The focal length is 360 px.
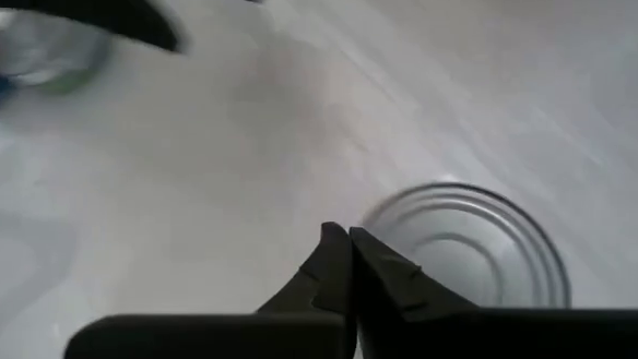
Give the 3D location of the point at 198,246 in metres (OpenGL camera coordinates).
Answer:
(-0.076, -0.042, -0.222)

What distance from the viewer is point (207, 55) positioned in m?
0.271

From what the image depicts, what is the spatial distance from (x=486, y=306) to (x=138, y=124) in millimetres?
263

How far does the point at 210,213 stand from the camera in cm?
22.7

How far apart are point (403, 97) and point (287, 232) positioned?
106mm

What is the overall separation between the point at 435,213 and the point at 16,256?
30.7 cm

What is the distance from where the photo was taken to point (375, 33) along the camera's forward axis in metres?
0.233

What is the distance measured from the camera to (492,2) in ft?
0.707

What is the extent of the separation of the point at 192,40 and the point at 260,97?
0.090 m

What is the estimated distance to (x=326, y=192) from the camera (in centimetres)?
20.8

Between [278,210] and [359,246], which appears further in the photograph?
[278,210]

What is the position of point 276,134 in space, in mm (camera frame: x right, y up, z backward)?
(-27, 29, -230)

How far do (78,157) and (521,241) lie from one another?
31.4 centimetres

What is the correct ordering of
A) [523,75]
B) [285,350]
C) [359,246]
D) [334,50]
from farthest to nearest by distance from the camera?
1. [334,50]
2. [523,75]
3. [359,246]
4. [285,350]

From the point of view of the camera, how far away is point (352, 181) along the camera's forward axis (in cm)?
20.6

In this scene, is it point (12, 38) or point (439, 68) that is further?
point (12, 38)

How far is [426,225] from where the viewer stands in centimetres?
18.7

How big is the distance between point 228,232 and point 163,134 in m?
0.098

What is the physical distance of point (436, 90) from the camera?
0.208 m

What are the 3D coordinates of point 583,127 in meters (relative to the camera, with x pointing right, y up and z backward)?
(0.134, 0.027, -0.179)

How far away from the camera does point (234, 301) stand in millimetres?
204

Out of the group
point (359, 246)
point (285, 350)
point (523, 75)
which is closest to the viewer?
point (285, 350)

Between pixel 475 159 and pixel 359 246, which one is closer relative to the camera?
pixel 359 246
